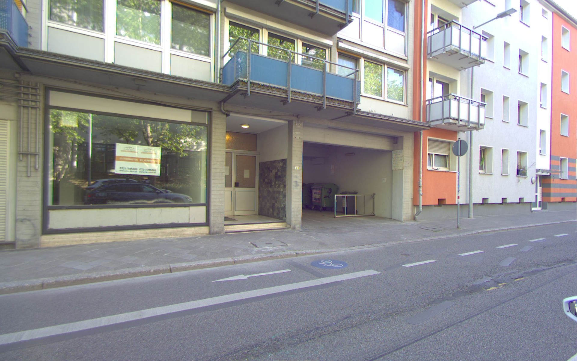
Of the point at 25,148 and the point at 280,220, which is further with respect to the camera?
the point at 280,220

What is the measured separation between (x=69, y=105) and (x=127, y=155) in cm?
153

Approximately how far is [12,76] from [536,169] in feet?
78.6

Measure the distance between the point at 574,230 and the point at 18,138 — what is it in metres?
16.5

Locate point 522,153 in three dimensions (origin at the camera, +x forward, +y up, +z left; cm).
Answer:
(1720, 161, -1347)

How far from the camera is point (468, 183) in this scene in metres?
13.9

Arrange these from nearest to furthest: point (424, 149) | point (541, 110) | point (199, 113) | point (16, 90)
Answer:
1. point (16, 90)
2. point (199, 113)
3. point (424, 149)
4. point (541, 110)

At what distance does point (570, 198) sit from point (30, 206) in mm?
29732

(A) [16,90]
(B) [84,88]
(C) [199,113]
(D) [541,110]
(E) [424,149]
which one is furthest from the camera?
(D) [541,110]

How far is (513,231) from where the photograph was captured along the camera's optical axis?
1016 centimetres

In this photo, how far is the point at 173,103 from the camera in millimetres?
7781

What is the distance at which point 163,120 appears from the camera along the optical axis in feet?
25.0

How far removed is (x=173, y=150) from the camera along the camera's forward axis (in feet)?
43.5

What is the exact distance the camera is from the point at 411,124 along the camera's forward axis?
36.4 feet

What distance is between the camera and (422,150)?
491 inches

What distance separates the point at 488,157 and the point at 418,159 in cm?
587

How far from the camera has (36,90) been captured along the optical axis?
20.6 feet

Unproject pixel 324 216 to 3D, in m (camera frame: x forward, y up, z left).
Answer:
(12.12, -1.32, -1.36)

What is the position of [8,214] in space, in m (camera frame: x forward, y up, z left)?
(6.12, -0.64, 5.83)

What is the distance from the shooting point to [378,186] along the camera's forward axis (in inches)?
525

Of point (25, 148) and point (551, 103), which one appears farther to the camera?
point (551, 103)

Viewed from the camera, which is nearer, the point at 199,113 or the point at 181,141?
the point at 199,113

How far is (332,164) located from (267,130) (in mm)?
6244
